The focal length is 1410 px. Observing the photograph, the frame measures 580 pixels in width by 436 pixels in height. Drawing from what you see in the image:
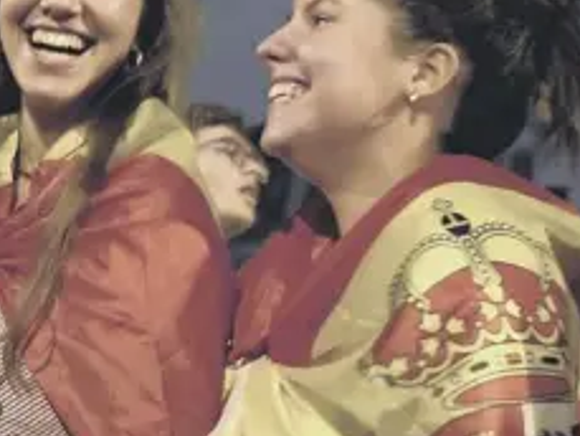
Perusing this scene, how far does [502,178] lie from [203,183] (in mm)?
270

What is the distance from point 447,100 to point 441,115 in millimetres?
15

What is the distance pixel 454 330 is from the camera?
1104 millimetres

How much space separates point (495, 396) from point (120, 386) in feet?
0.98

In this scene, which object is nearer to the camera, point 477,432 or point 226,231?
point 477,432

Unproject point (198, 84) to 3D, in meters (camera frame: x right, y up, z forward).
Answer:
(-0.09, 0.13, 1.34)

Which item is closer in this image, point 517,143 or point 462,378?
point 462,378

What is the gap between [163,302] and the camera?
119 centimetres

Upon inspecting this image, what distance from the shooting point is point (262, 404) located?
1.14 m

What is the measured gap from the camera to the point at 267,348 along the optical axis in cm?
119

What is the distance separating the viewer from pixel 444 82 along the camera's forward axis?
1276 millimetres

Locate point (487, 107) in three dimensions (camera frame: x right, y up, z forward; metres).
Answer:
(0.18, 0.10, 1.29)

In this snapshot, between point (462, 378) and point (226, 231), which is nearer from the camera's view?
point (462, 378)

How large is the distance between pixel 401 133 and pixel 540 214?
0.15 metres

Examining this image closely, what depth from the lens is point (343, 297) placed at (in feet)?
3.82

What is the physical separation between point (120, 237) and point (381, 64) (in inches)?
11.0

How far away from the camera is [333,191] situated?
128 centimetres

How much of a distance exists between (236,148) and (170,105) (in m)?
0.12

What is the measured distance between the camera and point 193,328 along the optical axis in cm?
120

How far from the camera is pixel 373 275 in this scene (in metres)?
1.16

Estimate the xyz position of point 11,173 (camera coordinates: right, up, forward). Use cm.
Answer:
(-25, 4, 126)
